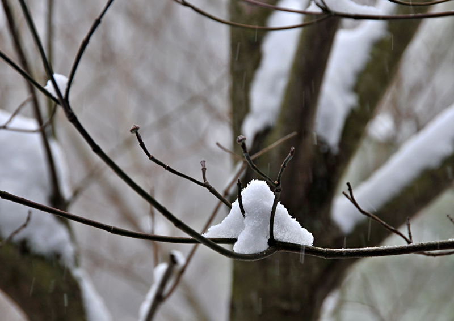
Relative to the camera, the snow clump near 259,222 sits at a depth of 320 millimeters.
A grasp on the snow clump near 259,222 requires a jaw opening of about 80 millimeters.
